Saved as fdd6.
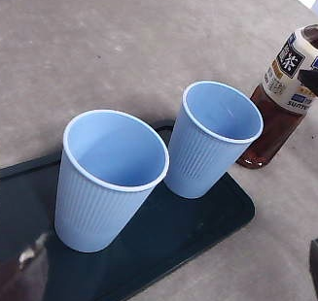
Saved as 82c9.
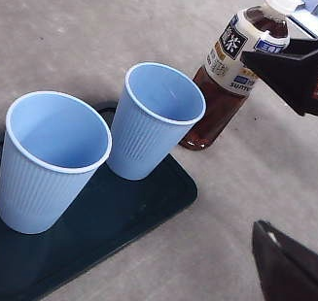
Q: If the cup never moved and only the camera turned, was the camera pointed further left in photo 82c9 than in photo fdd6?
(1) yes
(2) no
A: 2
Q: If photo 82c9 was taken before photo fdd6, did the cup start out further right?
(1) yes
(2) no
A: 2
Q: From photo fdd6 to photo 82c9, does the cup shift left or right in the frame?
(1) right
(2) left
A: 2
